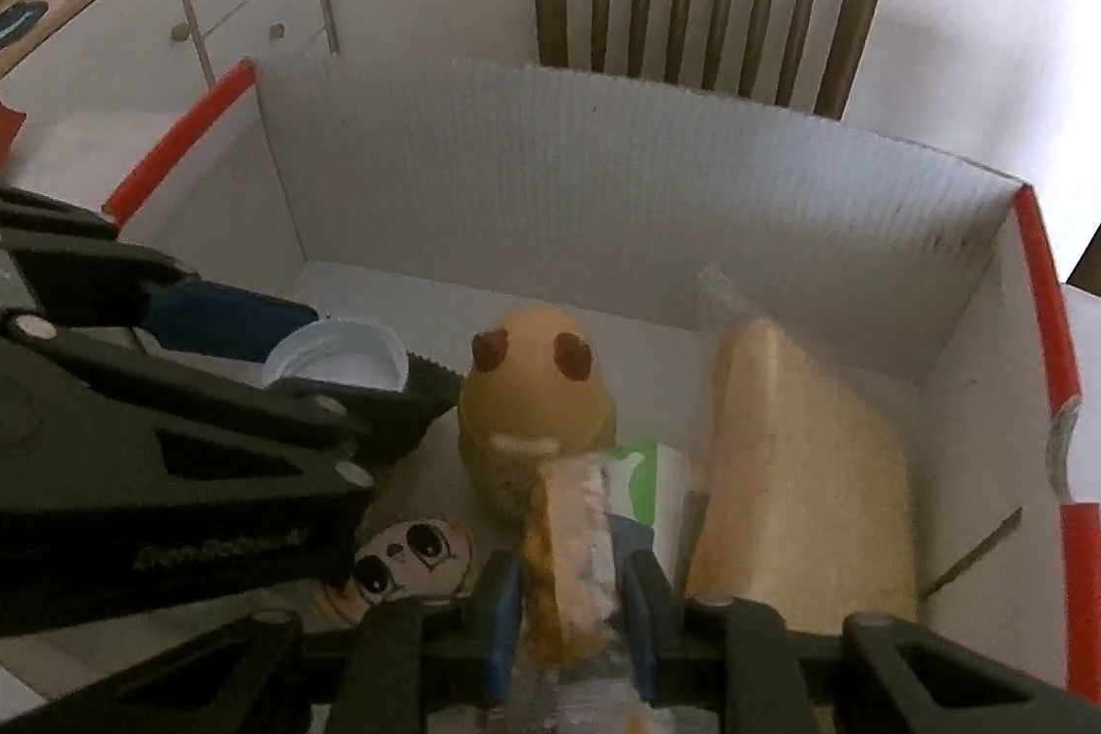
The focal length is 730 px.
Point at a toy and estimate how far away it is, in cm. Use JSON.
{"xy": [538, 405], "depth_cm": 18.9}
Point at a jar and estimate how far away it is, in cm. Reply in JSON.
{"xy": [337, 361], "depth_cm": 18.1}
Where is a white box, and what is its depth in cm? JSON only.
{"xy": [641, 160], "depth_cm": 22.6}
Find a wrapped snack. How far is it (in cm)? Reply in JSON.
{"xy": [567, 562], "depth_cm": 14.0}
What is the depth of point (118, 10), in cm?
55.8
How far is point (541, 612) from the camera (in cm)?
13.7
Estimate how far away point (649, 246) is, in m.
0.254
